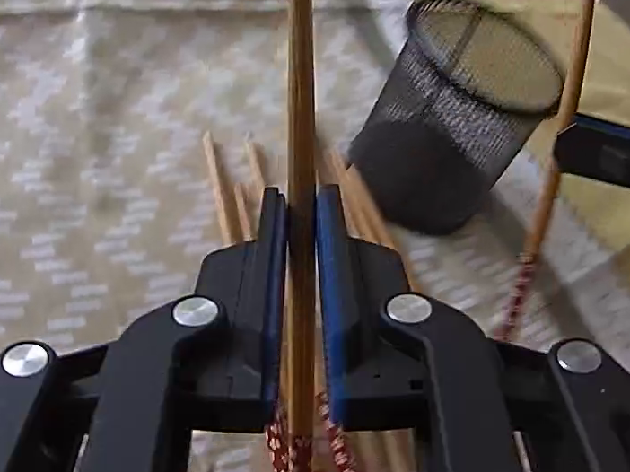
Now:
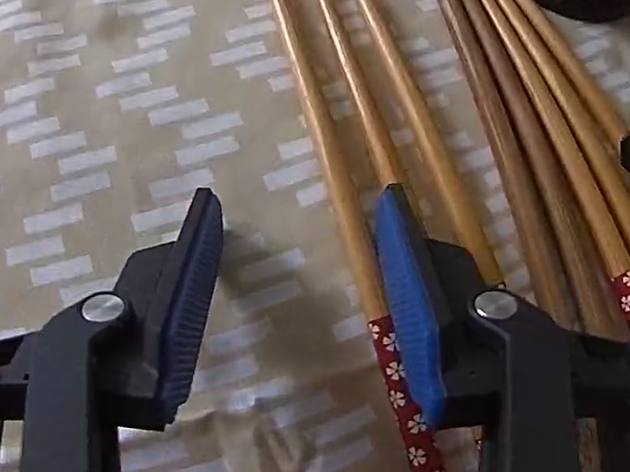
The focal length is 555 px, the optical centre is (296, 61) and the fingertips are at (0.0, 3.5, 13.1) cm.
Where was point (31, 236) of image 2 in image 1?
[52, 331]
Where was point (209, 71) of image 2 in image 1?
[167, 245]
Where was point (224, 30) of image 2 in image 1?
[178, 219]
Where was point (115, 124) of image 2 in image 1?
[106, 270]
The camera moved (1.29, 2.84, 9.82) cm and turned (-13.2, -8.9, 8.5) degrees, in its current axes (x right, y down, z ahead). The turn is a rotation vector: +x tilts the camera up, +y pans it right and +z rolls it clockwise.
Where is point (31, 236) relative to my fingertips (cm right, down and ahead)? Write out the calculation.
In image 1: (52, 331)
Lens distortion: too large to triangulate
Depth: about 12.0 cm
Right of the camera: about -6.5 cm
Down from the camera: about 4.3 cm
Offset = (right, down, depth) - fingertips = (-6.5, 4.3, 12.0) - (0.0, 3.5, 13.1) = (-6.5, 0.8, -1.1) cm
Is that point where the fingertips would close? no
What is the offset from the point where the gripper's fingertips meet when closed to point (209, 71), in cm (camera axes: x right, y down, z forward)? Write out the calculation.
In image 1: (167, 245)
Lens distortion: too large to triangulate
Depth: about 15.5 cm
Right of the camera = (x - centre x) * depth / focal length = (209 - 296) * 15.5 / 555 = -2.4 cm
Down from the camera = (y - centre y) * depth / focal length = (71 - 61) * 15.5 / 555 = 0.3 cm
Offset = (right, down, depth) - fingertips = (-2.4, 0.3, 15.5) - (0.0, 3.5, 13.1) = (-2.4, -3.2, 2.4) cm
Is that point where the fingertips would close? no
